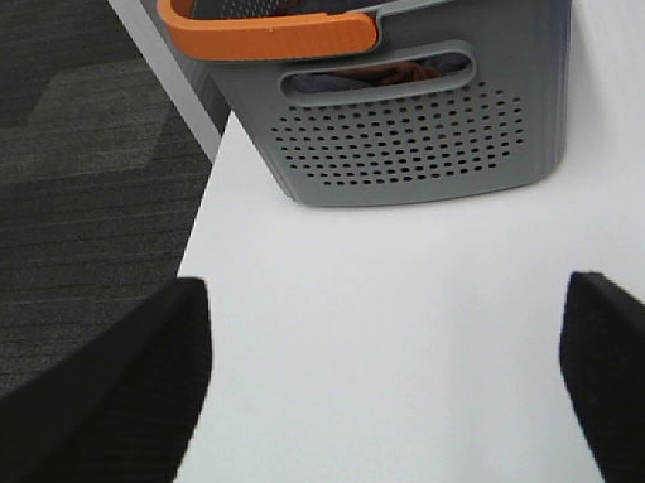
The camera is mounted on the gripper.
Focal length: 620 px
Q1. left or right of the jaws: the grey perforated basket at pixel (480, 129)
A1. Right

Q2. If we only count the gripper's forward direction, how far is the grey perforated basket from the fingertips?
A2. 290 mm

